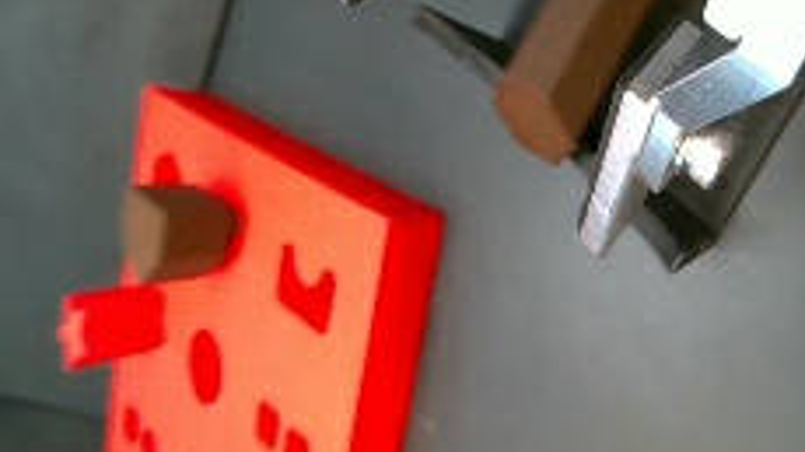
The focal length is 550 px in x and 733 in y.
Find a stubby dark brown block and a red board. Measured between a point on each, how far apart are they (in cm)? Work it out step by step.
Stubby dark brown block: pixel (166, 233), depth ≈ 27.9 cm
Red board: pixel (271, 404), depth ≈ 32.2 cm
Difference in the image plane ≈ 8.8 cm
Depth difference = 32.2 − 27.9 = 4.3 cm
Straight-line distance = √(difference in the image plane² + depth difference²) = √(8.8² + 4.3²) = 9.8 cm
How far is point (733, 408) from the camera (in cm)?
22.0
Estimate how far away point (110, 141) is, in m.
0.420
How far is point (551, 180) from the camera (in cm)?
26.5
